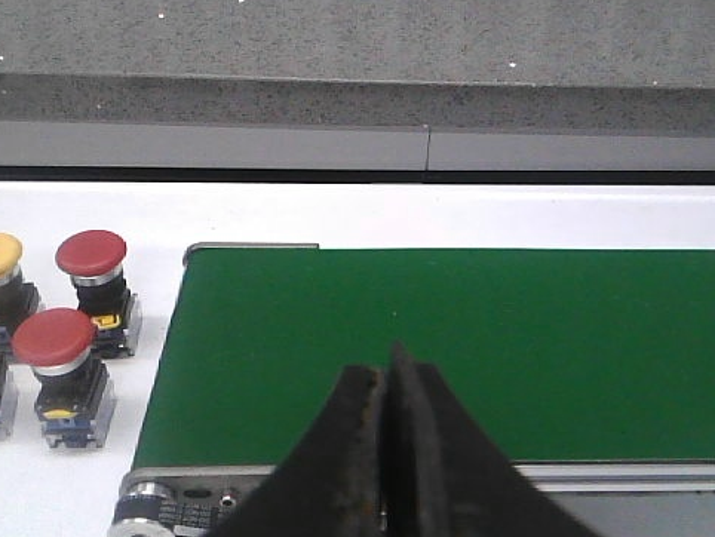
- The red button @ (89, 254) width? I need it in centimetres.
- about 3.7 cm
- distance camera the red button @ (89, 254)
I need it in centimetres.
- about 41.6 cm
